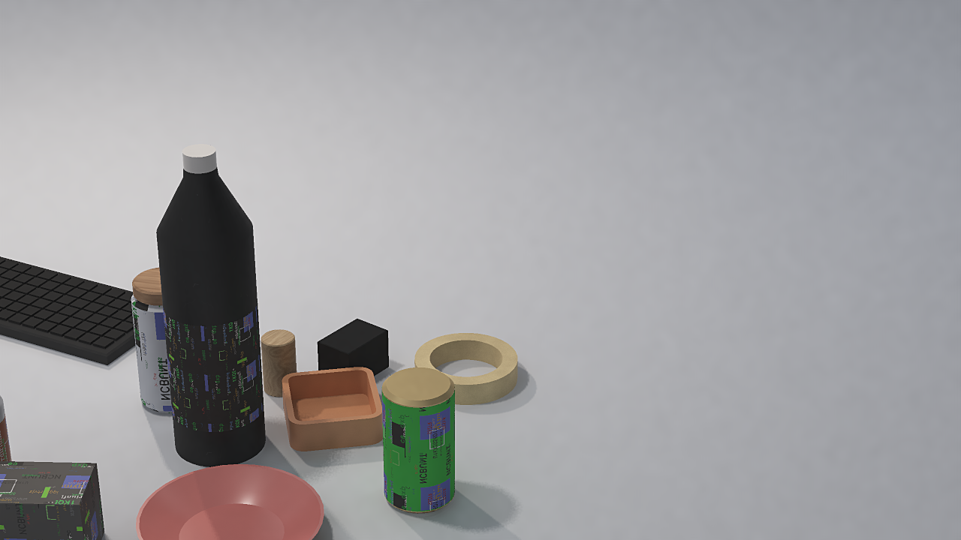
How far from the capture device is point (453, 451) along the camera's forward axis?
5.206 feet

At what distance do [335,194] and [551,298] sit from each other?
0.384 m

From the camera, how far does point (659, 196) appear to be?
87.31 inches

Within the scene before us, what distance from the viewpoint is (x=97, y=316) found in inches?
74.38

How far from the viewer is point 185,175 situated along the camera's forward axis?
1.559m

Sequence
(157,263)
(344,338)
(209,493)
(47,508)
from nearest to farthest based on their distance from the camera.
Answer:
1. (47,508)
2. (209,493)
3. (344,338)
4. (157,263)

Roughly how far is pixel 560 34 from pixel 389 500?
1.316 metres

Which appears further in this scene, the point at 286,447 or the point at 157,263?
the point at 157,263

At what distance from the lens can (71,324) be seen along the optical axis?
187.4 cm

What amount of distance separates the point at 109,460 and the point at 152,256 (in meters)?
0.437

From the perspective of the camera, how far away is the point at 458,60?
104.47 inches

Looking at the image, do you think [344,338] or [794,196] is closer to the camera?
[344,338]

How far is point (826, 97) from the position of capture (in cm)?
252.5

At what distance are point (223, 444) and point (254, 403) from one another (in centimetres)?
4.9

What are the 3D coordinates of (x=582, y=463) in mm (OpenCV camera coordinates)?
(99, 187, 1670)

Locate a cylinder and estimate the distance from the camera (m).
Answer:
[277,359], 1.754 m

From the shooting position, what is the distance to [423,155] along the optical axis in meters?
2.328

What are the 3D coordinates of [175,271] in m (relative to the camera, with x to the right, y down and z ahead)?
(-0.277, 0.001, 1.571)
